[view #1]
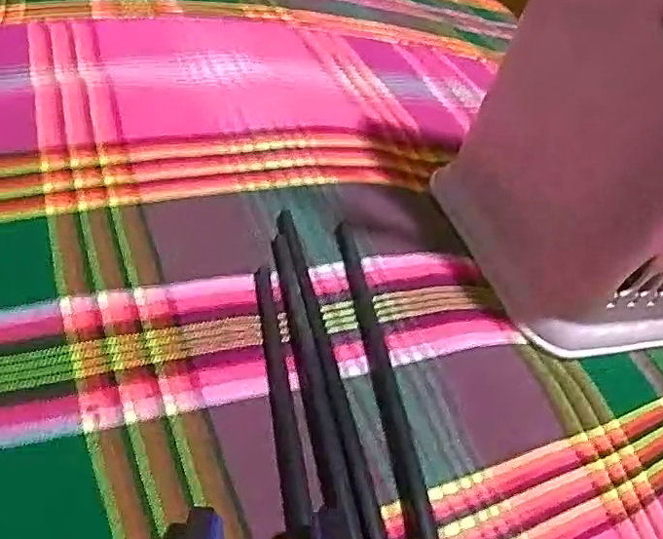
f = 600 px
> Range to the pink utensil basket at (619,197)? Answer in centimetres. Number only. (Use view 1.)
16.7
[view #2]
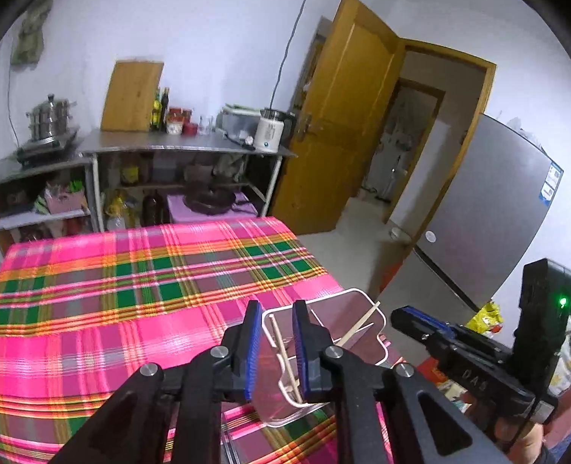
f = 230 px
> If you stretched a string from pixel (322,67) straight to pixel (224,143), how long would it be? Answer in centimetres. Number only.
77.4
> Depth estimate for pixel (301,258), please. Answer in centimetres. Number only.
54.2
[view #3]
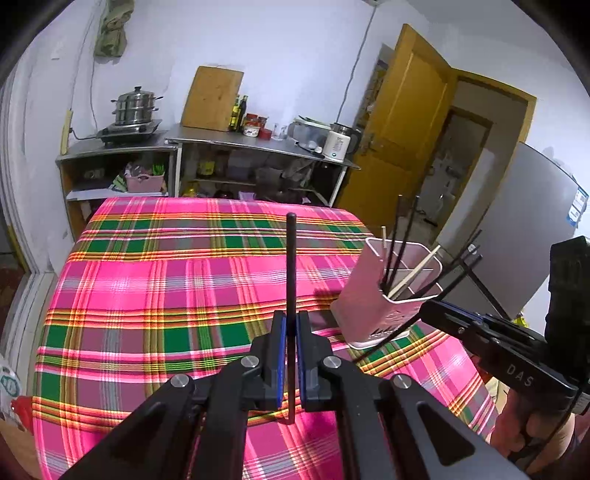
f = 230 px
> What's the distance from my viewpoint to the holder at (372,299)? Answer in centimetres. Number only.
28.4
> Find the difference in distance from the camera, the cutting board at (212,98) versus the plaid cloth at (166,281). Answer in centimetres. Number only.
79.9
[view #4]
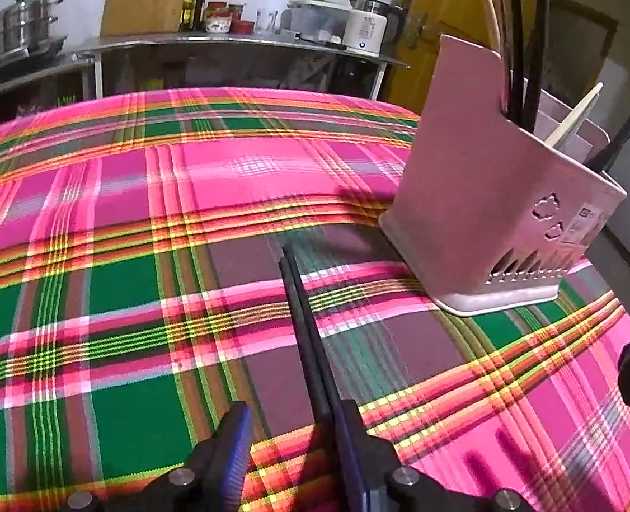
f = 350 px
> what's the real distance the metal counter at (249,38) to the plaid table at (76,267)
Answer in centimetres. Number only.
109.9
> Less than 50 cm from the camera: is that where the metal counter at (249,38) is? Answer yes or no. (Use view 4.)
No
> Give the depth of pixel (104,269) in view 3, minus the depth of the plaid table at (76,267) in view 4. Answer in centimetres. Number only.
12.8
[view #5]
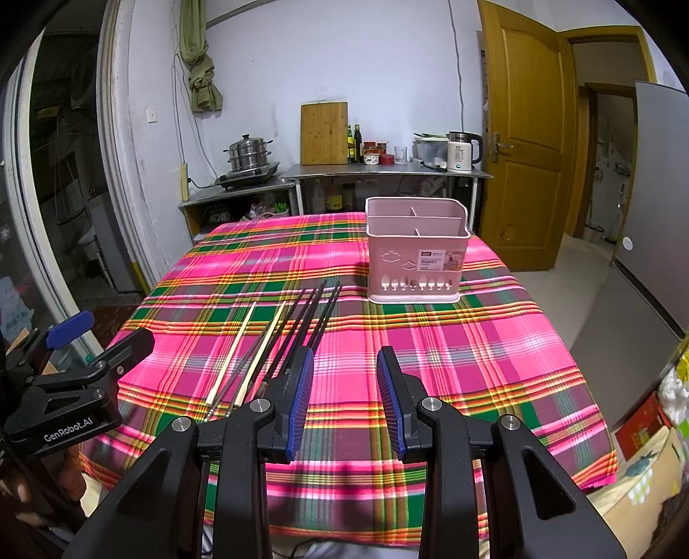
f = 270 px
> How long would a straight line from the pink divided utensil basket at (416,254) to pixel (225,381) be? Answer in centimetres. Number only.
30.3
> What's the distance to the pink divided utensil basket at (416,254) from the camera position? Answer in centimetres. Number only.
35.6
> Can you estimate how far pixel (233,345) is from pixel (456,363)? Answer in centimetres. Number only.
29.6
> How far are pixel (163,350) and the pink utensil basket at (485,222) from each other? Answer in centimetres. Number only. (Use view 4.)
16.3
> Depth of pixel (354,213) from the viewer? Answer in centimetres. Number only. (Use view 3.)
178.0
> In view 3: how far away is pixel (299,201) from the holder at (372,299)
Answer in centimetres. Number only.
126.6
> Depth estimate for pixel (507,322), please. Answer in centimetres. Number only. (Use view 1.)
20.2
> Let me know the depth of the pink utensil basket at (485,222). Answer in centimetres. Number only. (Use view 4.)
15.9
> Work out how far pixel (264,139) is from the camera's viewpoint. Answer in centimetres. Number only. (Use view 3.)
133.1
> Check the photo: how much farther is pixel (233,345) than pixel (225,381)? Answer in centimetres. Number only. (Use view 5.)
4.8
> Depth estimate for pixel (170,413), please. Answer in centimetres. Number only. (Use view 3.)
4.9
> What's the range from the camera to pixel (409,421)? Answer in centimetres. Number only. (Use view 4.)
12.9
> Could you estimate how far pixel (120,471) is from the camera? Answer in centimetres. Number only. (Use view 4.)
8.9
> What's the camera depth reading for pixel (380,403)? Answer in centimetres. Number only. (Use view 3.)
6.2
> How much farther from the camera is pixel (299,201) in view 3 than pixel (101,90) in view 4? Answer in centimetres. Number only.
62.3
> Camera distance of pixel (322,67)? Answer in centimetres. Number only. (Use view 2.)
115.7
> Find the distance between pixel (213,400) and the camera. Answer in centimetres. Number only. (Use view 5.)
26.6
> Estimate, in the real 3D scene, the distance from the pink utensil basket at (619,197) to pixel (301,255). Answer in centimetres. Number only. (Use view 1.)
10.1
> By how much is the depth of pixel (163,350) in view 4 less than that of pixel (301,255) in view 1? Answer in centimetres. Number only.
5.5
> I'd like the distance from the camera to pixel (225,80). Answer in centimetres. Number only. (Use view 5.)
129.2
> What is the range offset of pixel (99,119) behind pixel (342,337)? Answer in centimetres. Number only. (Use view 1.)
3.4
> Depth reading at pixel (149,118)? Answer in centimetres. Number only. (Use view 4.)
32.3
